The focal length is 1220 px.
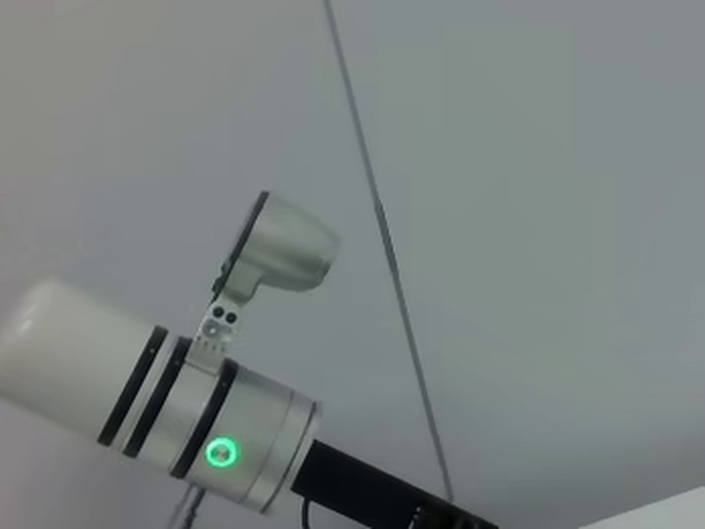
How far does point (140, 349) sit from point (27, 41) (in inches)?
11.93

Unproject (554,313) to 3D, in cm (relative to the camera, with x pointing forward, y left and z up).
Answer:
(79.8, -13.2, -3.2)

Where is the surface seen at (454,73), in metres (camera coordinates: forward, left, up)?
(0.761, -0.063, 0.119)

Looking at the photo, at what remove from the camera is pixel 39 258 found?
2.439 ft

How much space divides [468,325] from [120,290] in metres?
0.219

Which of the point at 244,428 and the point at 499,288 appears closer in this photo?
the point at 244,428

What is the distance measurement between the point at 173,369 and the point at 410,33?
341mm

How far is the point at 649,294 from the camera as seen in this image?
0.805m

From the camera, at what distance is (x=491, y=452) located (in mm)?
809

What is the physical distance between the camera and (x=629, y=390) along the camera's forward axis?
2.670ft

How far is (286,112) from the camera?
74.9 centimetres

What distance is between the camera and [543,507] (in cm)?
82.0

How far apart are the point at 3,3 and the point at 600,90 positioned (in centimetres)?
36.0

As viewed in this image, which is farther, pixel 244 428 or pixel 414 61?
pixel 414 61

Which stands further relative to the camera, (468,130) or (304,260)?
(468,130)

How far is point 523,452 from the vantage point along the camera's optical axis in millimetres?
812

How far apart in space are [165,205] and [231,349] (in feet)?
0.325

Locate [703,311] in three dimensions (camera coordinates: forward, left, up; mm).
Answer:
(812, -237, -31)

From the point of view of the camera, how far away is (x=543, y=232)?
78.8 cm

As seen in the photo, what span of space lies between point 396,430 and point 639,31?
30.1cm

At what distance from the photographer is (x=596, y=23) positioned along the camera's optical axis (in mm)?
768
